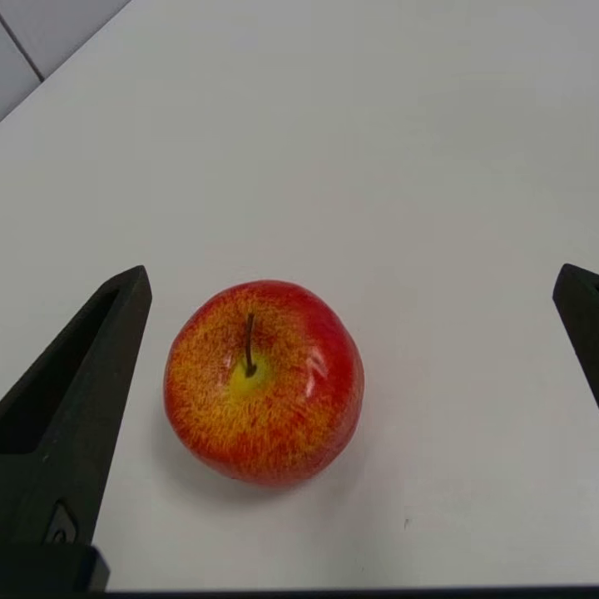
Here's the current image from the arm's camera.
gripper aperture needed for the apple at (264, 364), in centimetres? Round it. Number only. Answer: 8
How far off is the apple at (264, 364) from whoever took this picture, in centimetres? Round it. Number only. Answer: 19
